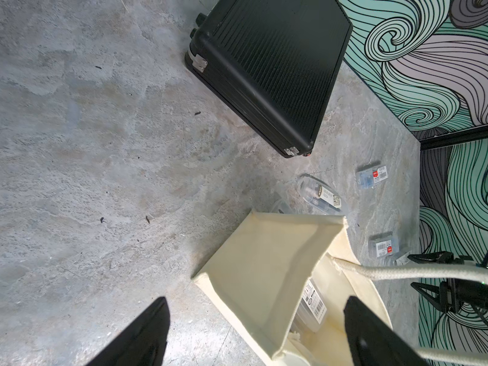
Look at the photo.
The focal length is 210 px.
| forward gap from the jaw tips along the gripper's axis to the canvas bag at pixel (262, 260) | 0.097 metres |
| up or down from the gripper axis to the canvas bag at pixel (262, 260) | down |
